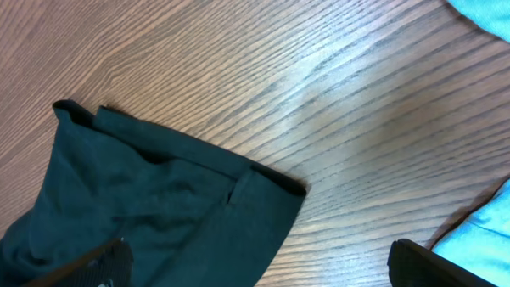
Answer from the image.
Are my fingertips within 10 centimeters of the black cloth at pixel (144,186)? Yes or no? -> no
How much up-down offset separates the blue cloth at pixel (504,16) from the TCP's approach line in the tool frame? -> The end-effector-frame vertical offset from the gripper line to the blue cloth at pixel (504,16) comes out to 7.6 centimeters up.
Tell me how far into the scene the blue cloth at pixel (504,16) sits, measured from the camera. -> The scene depth at the blue cloth at pixel (504,16) is 15.7 centimeters.
What lateral offset separates the blue cloth at pixel (504,16) from the gripper's fingertips? -> Compared with the fingertips, the blue cloth at pixel (504,16) sits off to the side by 14.0 centimeters right.
